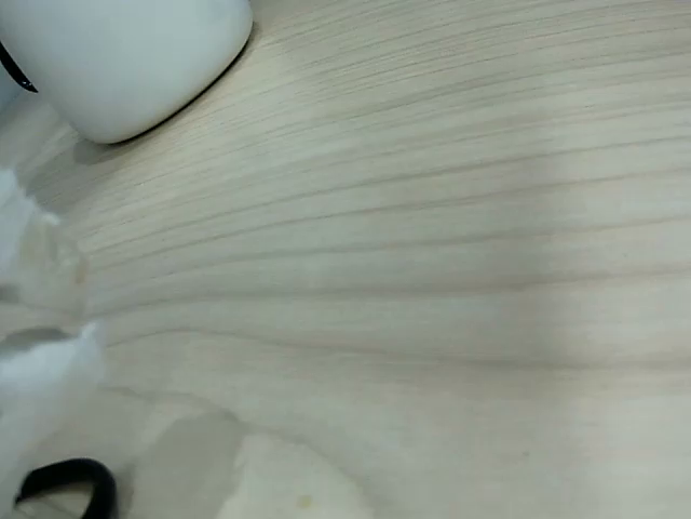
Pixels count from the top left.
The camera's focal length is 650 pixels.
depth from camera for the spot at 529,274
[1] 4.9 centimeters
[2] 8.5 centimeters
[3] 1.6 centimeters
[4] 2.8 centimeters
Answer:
[2] 8.5 centimeters
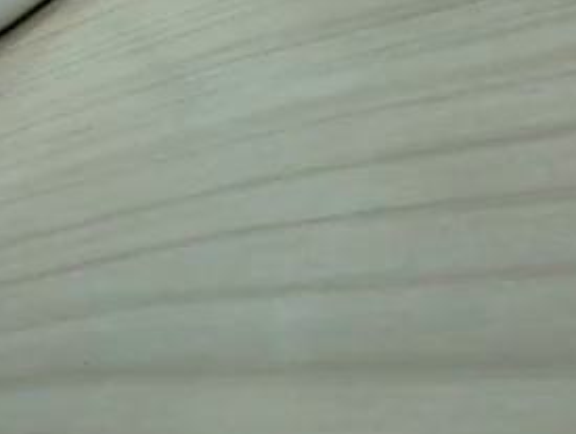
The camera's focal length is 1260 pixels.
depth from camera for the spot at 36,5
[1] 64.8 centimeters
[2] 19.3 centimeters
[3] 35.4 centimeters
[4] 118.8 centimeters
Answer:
[2] 19.3 centimeters
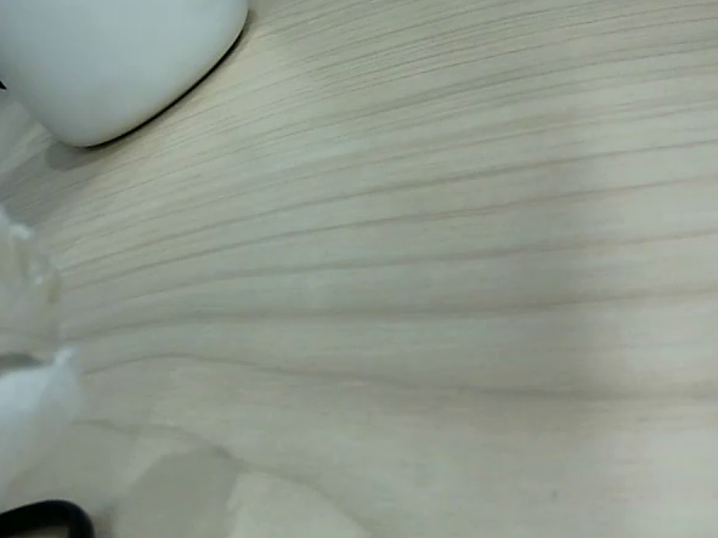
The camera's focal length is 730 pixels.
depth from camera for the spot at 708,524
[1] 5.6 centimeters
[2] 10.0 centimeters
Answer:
[1] 5.6 centimeters
